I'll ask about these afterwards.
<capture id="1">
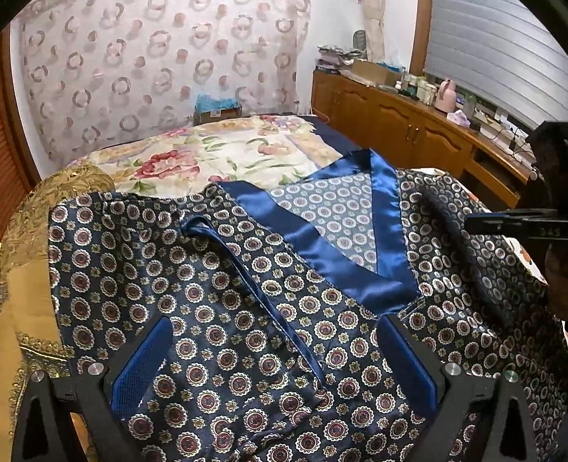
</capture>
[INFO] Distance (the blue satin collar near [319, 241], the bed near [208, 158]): 30.3 in.
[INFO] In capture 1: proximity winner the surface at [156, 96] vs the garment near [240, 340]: The garment near [240, 340].
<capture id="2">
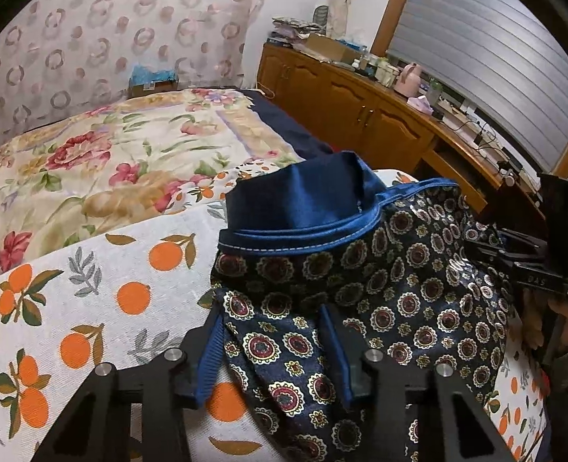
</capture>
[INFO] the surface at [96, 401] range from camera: 1.7 in.
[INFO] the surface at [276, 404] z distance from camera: 3.3 in.
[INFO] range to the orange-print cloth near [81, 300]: 3.8 in.
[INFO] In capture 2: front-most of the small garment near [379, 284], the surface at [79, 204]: The small garment near [379, 284].
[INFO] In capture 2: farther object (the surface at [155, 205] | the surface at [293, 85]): The surface at [293, 85].
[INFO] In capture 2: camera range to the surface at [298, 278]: 4.1 in.
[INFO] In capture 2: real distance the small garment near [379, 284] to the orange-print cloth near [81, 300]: 6.6 in.
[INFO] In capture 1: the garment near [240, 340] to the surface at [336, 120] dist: 76.2 in.
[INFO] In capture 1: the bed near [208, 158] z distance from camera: 34.0 in.
